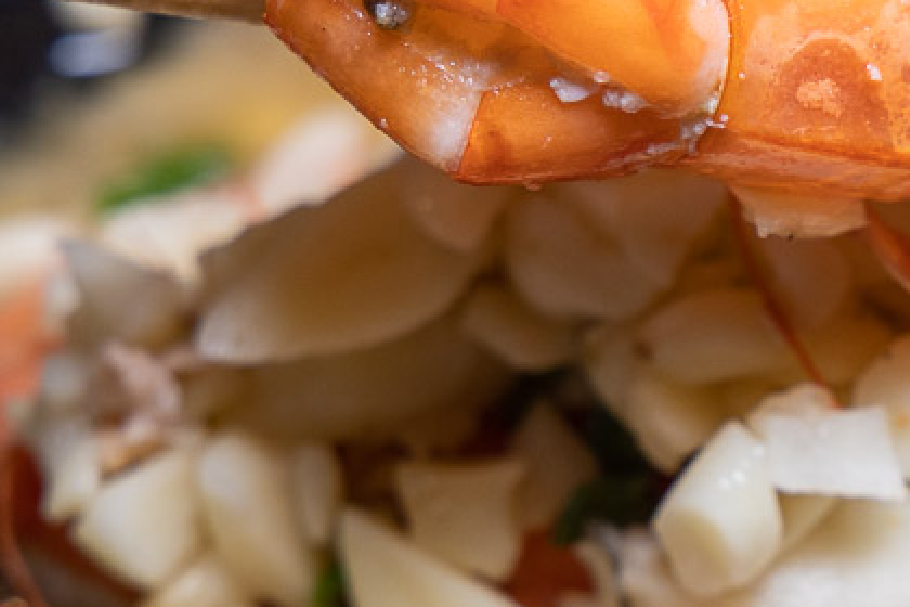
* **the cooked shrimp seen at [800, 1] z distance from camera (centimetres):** 21
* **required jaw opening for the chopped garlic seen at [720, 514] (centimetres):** 1
